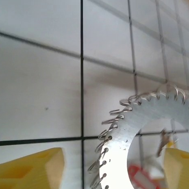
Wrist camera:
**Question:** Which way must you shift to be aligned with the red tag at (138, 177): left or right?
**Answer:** right

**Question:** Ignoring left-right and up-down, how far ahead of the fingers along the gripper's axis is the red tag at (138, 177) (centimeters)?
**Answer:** 8

